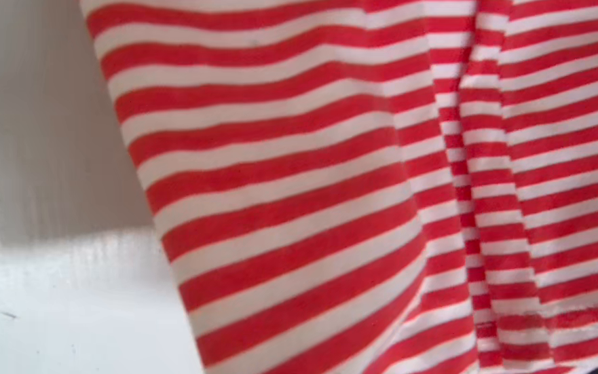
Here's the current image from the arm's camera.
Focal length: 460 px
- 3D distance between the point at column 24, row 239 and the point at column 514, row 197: 15.8 centimetres.
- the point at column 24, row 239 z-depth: 12.1 centimetres.
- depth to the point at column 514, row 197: 16.6 centimetres.
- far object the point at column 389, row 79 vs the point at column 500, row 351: The point at column 500, row 351.
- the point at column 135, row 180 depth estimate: 13.0 centimetres.
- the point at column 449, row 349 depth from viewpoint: 13.5 centimetres.
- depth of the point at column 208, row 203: 10.4 centimetres.
